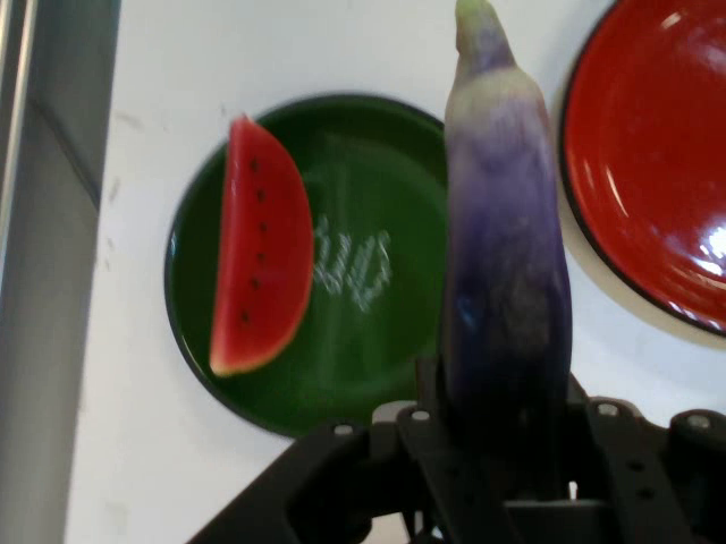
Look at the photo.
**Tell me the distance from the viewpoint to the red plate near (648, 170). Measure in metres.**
Estimated at 0.395m.

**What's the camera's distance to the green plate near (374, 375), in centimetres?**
About 42.8cm.

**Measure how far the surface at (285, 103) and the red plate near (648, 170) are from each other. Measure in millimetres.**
About 239mm apart.

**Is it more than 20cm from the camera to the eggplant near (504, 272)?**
No.

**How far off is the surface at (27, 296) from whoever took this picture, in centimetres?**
Roughly 57.9cm.

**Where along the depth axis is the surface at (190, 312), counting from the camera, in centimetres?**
The camera is 45.8cm from the surface at (190, 312).

